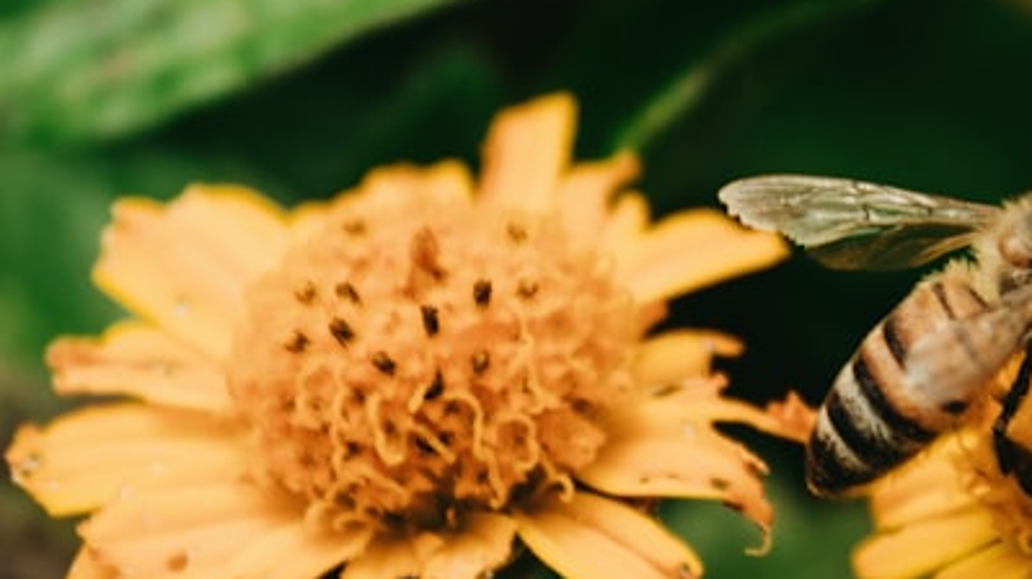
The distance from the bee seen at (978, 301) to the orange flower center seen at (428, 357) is 1.5 cm.
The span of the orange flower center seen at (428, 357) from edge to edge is 1.2 cm.
